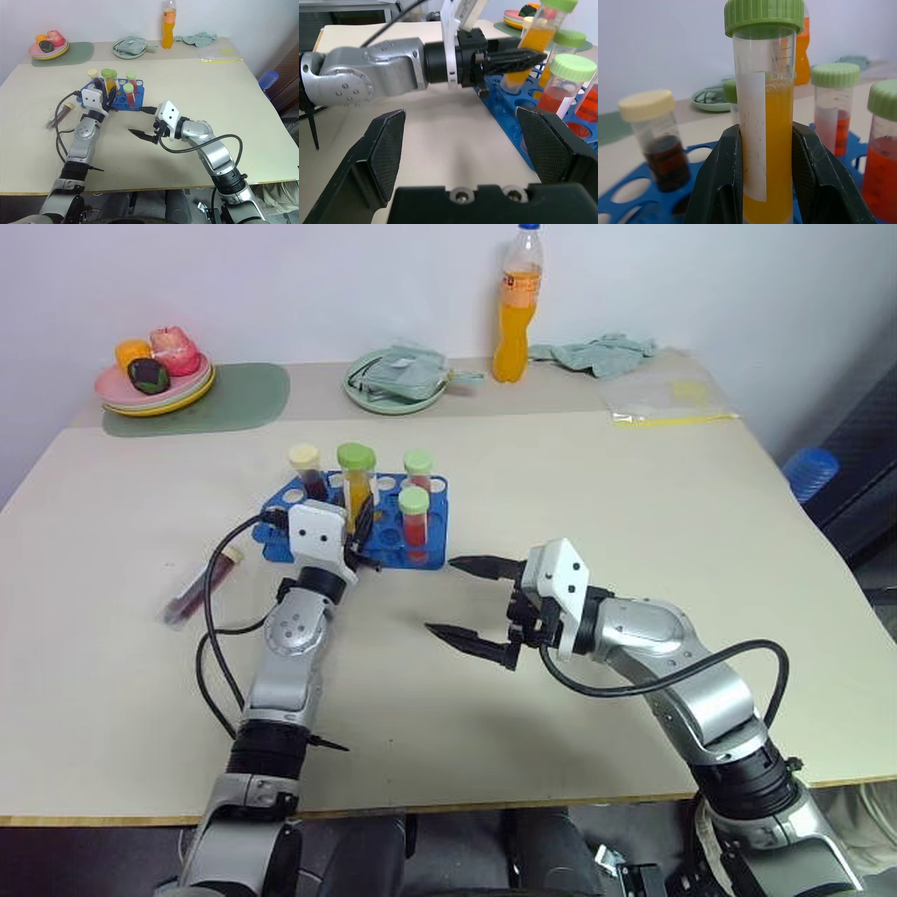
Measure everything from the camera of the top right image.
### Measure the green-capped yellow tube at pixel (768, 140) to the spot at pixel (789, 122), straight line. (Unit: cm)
1.3 cm.

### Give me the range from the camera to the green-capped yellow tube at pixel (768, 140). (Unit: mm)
82 mm.

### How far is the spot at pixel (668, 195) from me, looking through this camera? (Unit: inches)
5.7 in.

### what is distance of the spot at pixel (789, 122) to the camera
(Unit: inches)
3.3 in.

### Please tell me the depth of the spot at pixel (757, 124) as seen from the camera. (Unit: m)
0.082 m.

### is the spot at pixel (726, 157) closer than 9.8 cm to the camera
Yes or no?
Yes.

